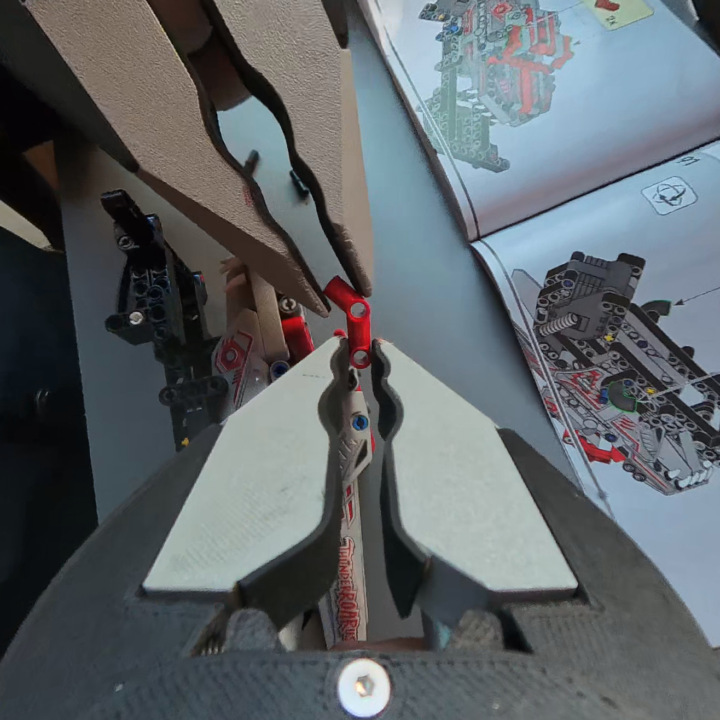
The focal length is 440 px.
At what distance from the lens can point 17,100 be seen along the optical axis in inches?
11.56

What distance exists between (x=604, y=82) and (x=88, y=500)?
0.358 m

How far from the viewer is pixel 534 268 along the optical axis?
194mm

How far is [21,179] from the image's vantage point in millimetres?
422

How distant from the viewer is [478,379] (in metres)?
0.202

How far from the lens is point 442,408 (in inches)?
4.00

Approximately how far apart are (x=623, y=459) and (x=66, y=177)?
0.355 meters

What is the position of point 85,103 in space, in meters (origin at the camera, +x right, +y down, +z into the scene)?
(-0.068, -0.063, 0.115)

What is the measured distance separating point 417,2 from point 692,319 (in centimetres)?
22.0

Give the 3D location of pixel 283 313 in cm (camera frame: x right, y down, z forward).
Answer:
(-2.8, -1.6, 16.7)

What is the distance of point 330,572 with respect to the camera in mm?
76

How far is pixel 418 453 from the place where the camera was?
88 millimetres

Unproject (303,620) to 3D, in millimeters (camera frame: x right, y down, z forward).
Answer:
(-24, 112, 181)

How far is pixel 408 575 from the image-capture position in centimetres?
7.2

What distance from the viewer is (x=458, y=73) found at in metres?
0.232
